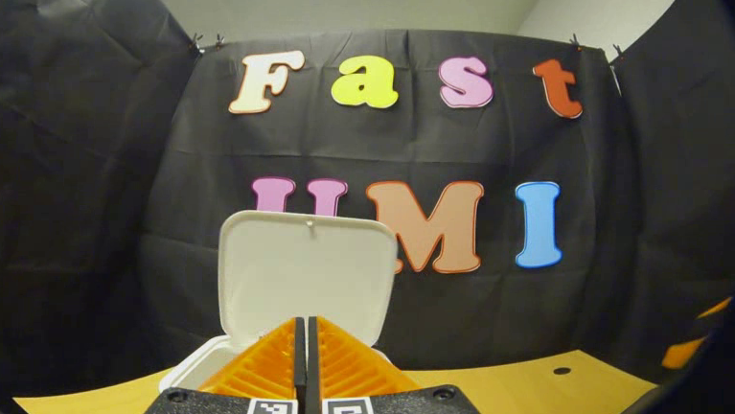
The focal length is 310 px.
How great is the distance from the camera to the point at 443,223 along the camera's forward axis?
2.798 ft

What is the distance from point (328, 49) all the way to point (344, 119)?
37.1 centimetres

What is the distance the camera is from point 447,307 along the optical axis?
814 millimetres

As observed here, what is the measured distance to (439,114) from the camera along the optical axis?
91.1cm

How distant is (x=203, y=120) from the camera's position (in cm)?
96.2

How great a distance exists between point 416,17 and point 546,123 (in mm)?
1626

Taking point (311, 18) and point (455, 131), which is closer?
point (455, 131)

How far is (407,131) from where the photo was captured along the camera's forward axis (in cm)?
90.9

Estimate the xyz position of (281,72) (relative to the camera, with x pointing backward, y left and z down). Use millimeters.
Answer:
(-983, 306, -563)

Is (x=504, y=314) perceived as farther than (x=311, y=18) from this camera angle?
No

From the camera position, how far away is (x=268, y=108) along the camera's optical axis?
37.64 inches

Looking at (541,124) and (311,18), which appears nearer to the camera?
(541,124)

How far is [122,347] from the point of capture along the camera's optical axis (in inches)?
28.54

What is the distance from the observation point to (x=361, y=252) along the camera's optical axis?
13.97 inches

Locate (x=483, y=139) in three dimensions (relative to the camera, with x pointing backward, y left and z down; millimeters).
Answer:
(-880, -370, -224)

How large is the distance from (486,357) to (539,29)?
2239mm

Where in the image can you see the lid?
(306,280)

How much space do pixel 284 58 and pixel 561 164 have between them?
1084 mm
